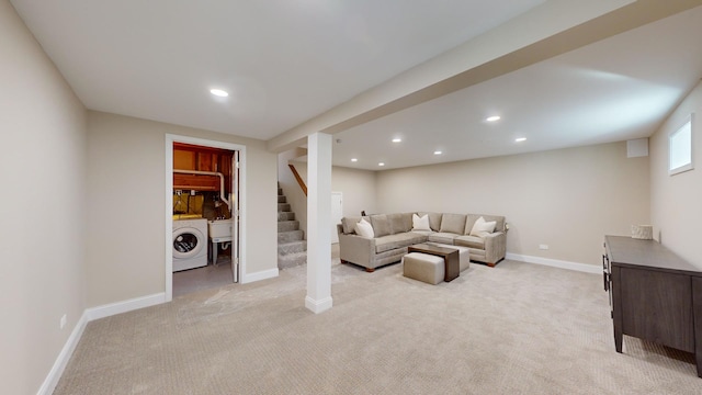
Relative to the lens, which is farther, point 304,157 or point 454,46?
point 304,157

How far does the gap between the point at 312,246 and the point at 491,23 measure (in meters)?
2.56

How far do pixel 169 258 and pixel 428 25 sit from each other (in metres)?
3.82

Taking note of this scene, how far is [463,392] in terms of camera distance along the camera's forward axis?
1685 mm

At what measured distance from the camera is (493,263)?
15.6ft

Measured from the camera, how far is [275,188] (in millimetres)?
4211

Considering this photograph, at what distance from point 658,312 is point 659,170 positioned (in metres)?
2.45

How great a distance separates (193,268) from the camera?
15.4 feet

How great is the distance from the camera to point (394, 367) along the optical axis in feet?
6.36

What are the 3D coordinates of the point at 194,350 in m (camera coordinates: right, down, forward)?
(-1.38, 1.35, 2.15)

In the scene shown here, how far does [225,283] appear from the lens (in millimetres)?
3840

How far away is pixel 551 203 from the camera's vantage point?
4.84 metres

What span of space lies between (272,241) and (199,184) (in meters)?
2.44

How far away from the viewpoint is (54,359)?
1.81 meters

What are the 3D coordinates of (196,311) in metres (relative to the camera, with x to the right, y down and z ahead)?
(-1.84, 1.35, 2.91)

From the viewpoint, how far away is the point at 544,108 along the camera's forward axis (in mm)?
2680

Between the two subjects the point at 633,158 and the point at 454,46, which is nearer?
the point at 454,46

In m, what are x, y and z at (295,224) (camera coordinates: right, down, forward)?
(-1.27, 0.62, 5.62)

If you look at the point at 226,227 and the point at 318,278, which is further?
the point at 226,227

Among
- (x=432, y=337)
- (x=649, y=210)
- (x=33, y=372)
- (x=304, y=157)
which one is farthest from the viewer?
(x=304, y=157)

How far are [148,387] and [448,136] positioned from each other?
4.35 meters

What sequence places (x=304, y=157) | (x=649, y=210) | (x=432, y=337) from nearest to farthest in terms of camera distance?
(x=432, y=337) → (x=649, y=210) → (x=304, y=157)

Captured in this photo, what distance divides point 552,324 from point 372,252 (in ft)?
8.40
